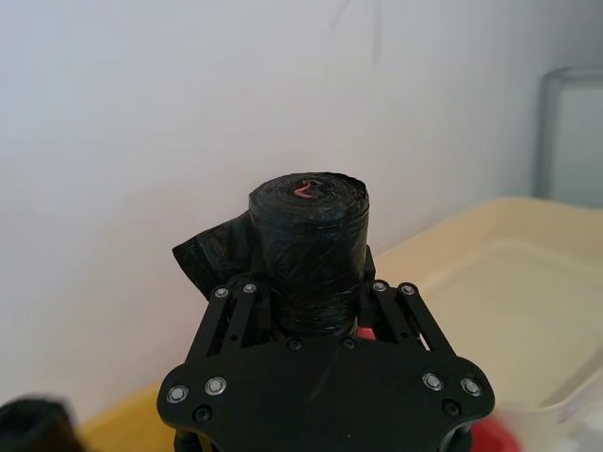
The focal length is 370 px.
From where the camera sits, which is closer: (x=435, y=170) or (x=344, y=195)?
(x=344, y=195)

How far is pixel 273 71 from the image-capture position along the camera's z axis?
0.385 metres

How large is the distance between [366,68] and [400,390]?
422 mm

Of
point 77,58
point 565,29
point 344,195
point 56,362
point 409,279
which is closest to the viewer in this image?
point 344,195

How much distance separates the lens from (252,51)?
365mm

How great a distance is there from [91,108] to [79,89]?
0.64 inches

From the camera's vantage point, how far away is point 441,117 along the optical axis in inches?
21.92

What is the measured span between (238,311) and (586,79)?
0.726 m

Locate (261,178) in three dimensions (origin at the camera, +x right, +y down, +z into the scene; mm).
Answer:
(-48, -48, 426)

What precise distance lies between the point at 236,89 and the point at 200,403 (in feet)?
1.070

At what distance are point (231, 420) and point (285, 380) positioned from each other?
1.8 cm

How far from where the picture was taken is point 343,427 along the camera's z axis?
9.4 centimetres

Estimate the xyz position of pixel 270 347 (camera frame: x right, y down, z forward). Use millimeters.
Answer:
(-10, 40, 117)

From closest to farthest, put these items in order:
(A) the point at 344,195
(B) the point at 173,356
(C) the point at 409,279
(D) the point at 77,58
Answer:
(A) the point at 344,195, (D) the point at 77,58, (B) the point at 173,356, (C) the point at 409,279

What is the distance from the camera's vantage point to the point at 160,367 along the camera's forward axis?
427 millimetres

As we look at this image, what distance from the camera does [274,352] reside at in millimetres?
116

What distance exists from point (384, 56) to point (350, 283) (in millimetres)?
392

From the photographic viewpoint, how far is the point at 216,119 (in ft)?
1.212

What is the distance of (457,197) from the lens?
0.641 metres

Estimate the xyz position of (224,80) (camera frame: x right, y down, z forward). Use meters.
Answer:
(-0.076, -0.136, 0.360)

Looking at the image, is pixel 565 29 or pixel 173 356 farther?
pixel 565 29

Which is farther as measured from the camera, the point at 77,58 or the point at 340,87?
the point at 340,87

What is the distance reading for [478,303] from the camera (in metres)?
0.515
